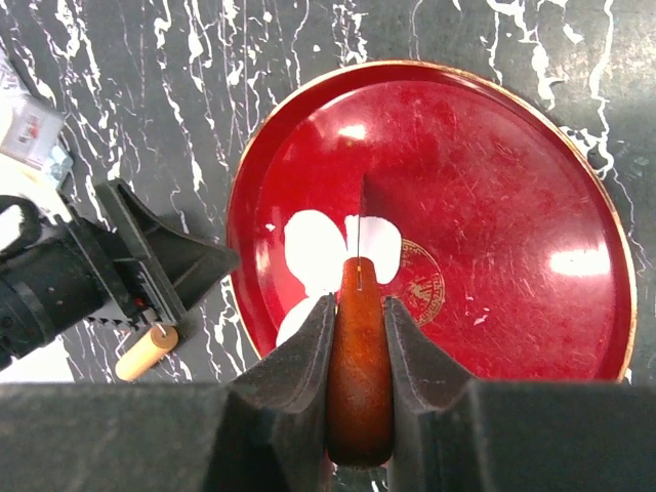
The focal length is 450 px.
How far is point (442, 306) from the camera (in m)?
0.32
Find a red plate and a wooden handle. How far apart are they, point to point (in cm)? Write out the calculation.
Red plate: pixel (513, 286), depth ≈ 28.8 cm
Wooden handle: pixel (359, 410), depth ≈ 9.3 cm
Difference in the image plane ≈ 9.7 cm
Depth difference = 28.8 − 9.3 = 19.5 cm
Total distance = √(difference in the image plane² + depth difference²) = √(9.7² + 19.5²) = 21.8 cm
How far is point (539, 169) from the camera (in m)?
0.26
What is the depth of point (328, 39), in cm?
30.6
